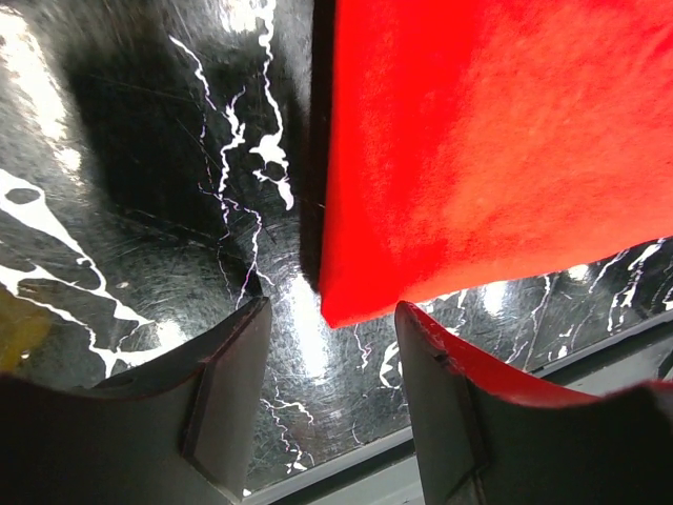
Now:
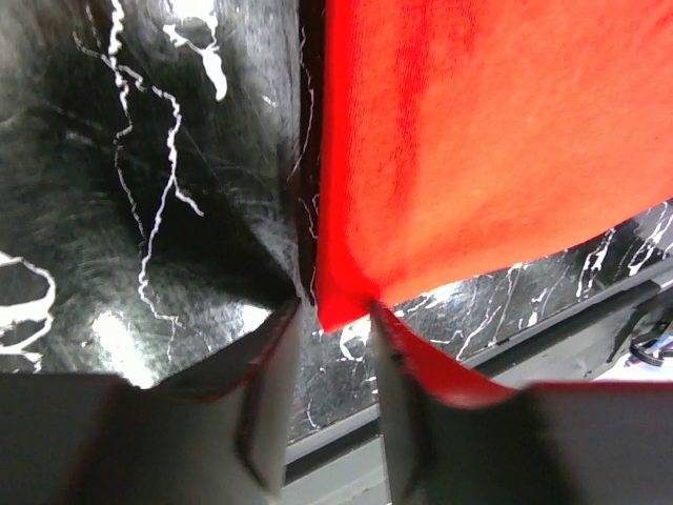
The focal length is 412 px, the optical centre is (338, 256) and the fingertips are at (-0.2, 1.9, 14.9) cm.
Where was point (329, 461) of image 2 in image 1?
[372, 473]
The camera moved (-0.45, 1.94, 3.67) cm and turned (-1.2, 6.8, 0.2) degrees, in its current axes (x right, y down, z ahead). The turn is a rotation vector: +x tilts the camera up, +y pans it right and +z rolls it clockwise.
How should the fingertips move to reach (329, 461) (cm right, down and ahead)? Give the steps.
Match in image 1: (372, 473)
Lens distortion: small
Corrected for the turn = (372, 473) rotated by (1.2, -6.8, -0.2) degrees = (324, 461)
Parallax in x = 324 - 329 = -5 px, too small to triangulate
Depth by eye ≈ 24.3 cm
Right of the camera = (x - centre x) × depth / focal length = (329 - 338) × 24.3 / 412 = -0.5 cm
Down from the camera = (y - centre y) × depth / focal length = (461 - 256) × 24.3 / 412 = 12.1 cm
From the fingertips = (right, down, depth) - fingertips = (-0.5, 12.1, 24.3) - (-0.2, 1.9, 14.9) = (-0.3, 10.2, 9.4) cm
Between the fingers? no
